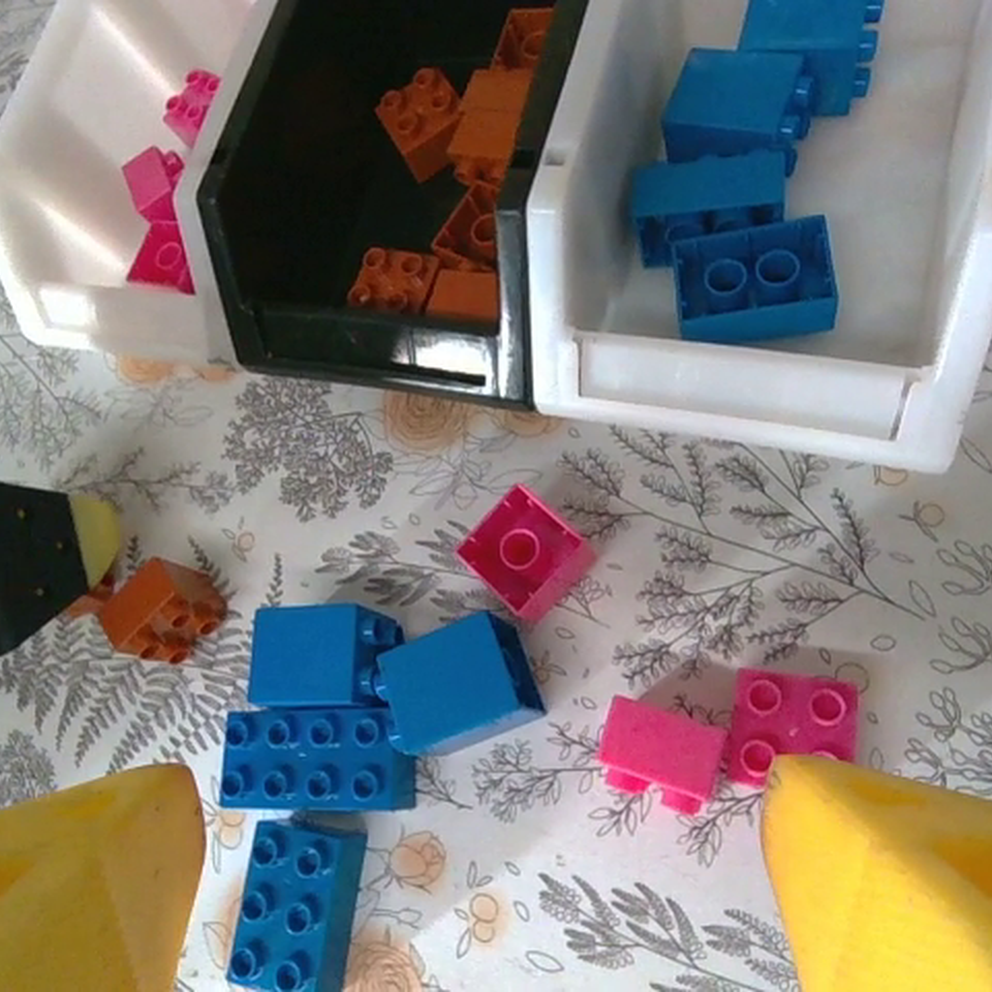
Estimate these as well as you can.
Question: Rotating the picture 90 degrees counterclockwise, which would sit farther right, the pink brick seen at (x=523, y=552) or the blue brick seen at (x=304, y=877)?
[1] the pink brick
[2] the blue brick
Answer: 2

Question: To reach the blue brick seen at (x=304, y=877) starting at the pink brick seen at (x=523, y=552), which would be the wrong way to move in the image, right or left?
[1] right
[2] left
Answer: 1

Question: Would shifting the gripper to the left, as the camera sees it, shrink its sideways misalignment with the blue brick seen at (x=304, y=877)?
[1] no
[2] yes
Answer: 2

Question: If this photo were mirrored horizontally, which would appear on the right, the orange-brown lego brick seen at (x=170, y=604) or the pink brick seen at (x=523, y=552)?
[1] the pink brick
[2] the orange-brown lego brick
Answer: 2

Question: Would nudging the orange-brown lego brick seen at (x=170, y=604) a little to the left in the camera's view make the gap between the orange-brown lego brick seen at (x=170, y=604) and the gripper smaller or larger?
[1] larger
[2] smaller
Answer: 1

